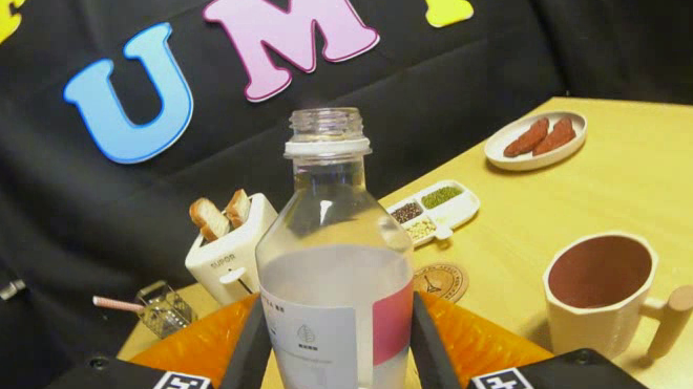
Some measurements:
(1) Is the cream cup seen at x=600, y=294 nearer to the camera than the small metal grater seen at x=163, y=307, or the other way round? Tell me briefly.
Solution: Should be the cream cup.
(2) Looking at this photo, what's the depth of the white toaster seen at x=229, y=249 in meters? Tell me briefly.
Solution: Approximately 0.382 m.
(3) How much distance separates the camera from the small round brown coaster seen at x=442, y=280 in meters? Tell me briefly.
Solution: 0.365 m from the camera.
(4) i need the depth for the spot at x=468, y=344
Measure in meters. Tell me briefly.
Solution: About 0.099 m.
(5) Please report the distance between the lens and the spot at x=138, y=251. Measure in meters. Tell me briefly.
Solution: The camera is 0.699 m from the spot at x=138, y=251.
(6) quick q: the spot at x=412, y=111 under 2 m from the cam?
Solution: yes
